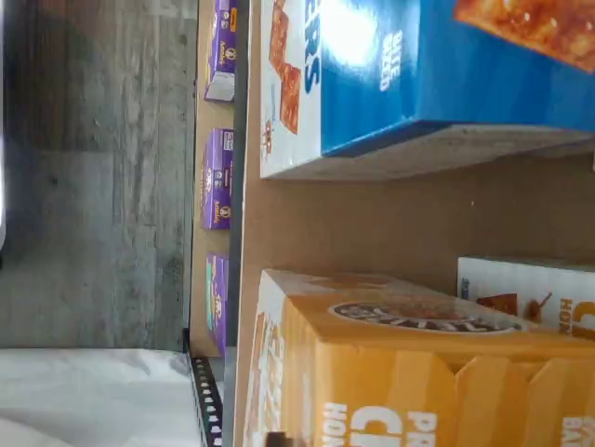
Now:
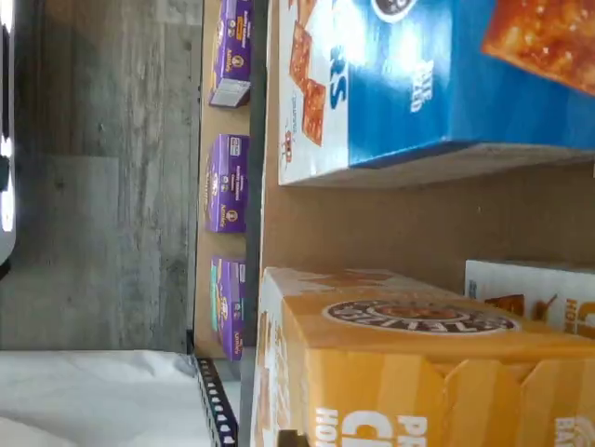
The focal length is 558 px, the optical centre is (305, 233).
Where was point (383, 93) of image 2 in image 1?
[353, 72]
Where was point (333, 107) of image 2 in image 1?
[307, 92]
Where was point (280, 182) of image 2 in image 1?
[261, 175]
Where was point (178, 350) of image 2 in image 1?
[173, 349]
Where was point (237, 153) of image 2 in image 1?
[231, 147]
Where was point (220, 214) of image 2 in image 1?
[214, 210]
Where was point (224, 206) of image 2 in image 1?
[218, 202]
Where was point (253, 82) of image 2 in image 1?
[237, 70]
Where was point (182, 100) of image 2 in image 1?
[178, 94]
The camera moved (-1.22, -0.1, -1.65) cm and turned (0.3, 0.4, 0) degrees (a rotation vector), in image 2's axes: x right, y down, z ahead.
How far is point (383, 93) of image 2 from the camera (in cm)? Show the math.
In image 1: (353, 72)
Lens distortion: small
Corrected for the turn = (353, 72) rotated by (-0.3, -0.4, 0) degrees = (349, 75)
Parallax in x = 349 − 383 = -34 px
Pixels from centre = 349 − 305 = 44 px
Depth = (focal length × move right − pixels from centre × move ahead) ÷ parallax = (558 × (-1.22) − 44 × (-1.65)) ÷ (-34) = (-680.76 − (-72.6)) ÷ (-34) = -608.16 ÷ (-34) = 17.9 cm
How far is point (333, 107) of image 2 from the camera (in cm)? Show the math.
In image 1: (307, 92)
Lens distortion: small
Corrected for the turn = (307, 92) rotated by (-0.3, -0.4, 0) degrees = (303, 95)
Parallax in x = 303 − 333 = -30 px
Pixels from centre = 303 − 305 = -2 px
Depth = (focal length × move right − pixels from centre × move ahead) ÷ parallax = (558 × (-1.22) − (-2) × (-1.65)) ÷ (-30) = (-680.76 − 3.3) ÷ (-30) = -684.06 ÷ (-30) = 22.8 cm
